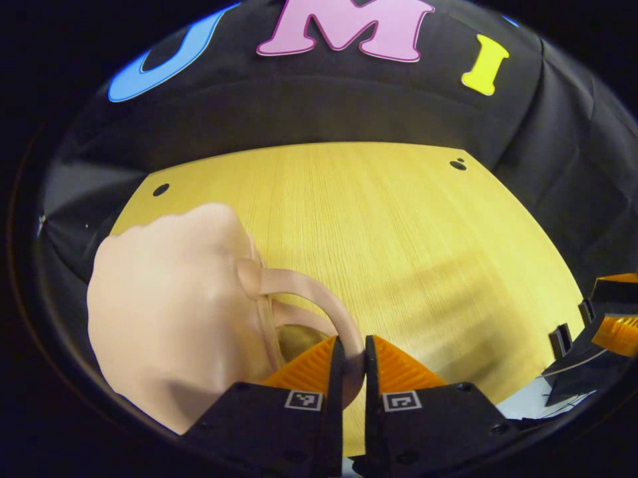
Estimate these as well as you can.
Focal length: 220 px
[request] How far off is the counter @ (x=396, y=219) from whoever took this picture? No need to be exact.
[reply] 0.37 meters
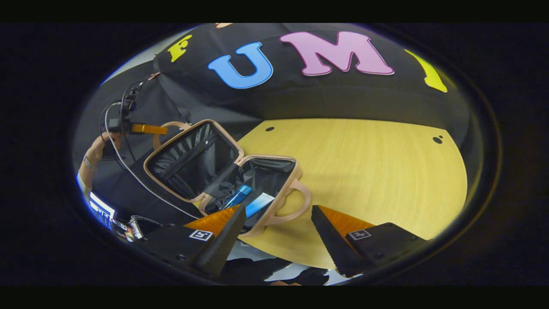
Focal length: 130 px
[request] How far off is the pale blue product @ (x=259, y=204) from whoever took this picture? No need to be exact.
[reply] 0.36 meters
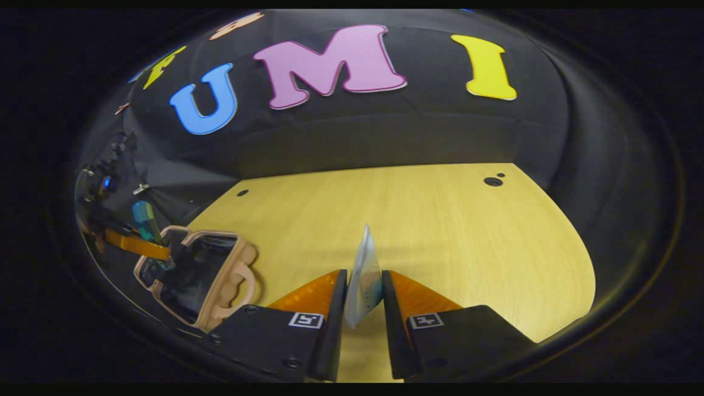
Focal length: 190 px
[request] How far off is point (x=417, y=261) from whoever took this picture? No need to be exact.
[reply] 0.27 meters
